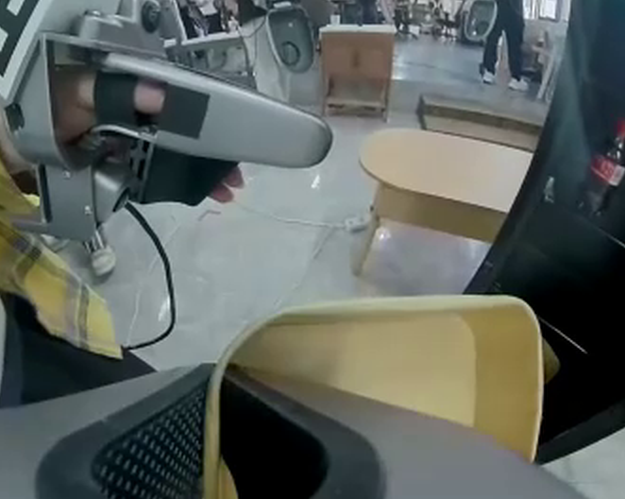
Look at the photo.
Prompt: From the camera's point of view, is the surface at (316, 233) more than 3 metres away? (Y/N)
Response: N

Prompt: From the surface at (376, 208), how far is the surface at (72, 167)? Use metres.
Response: 0.939 metres

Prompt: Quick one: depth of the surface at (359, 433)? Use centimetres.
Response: 7.3 centimetres

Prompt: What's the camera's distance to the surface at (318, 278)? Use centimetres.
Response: 120.2 centimetres

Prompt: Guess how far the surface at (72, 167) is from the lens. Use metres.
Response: 0.098 metres

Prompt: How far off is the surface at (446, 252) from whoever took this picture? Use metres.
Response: 1.361 metres

